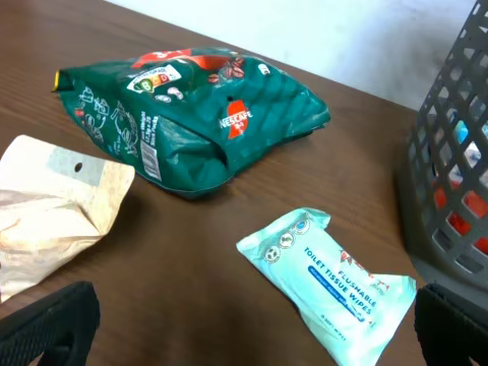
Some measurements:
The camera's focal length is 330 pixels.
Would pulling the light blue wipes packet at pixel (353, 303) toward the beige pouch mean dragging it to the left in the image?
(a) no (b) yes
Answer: b
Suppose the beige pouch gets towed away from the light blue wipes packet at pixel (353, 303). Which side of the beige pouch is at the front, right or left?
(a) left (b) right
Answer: a
